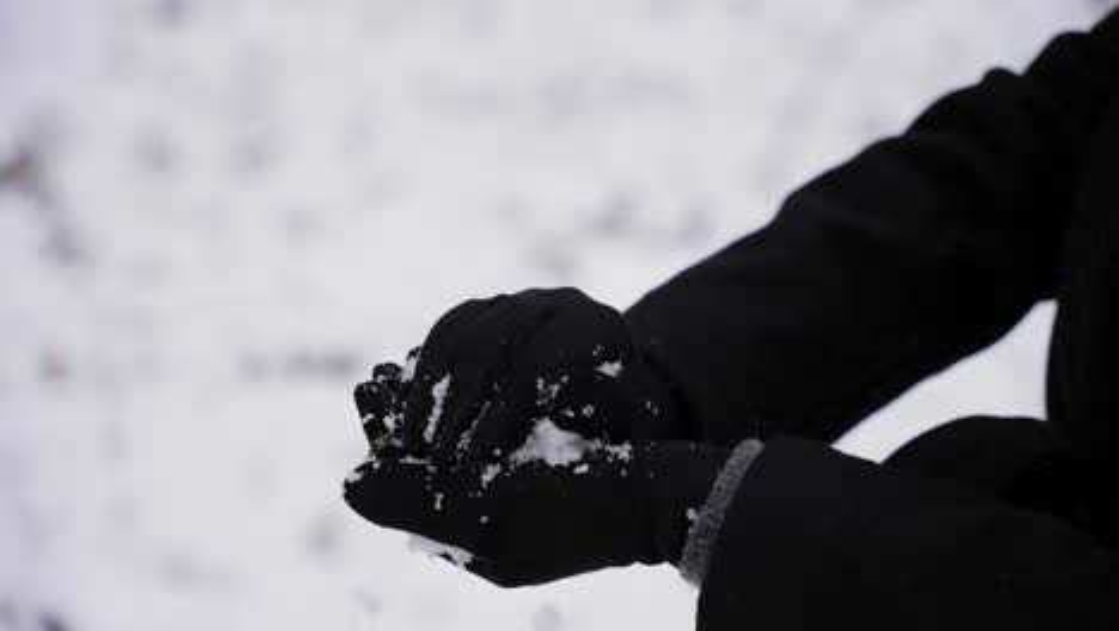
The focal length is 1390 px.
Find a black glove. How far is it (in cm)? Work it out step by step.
Location: (546, 505)
Opposite edges: (350, 505), (704, 500)
Span in the image = √((704 − 350)² + (505 − 500)²) = 354 px
Actual span ≈ 19.9 cm
Depth = focal length × actual span / span in the image = 1390 × 19.9 / 354 = 78.1 cm
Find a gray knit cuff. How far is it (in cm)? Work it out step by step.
Location: (716, 512)
Opposite edges: (685, 579), (749, 440)
Span in the image = √((749 − 685)² + (579 − 440)²) = 153 px
Actual span ≈ 8.3 cm
Depth = focal length × actual span / span in the image = 1390 × 8.3 / 153 = 75.4 cm
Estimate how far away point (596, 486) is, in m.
0.779
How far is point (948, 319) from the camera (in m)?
1.017
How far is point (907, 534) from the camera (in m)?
0.716
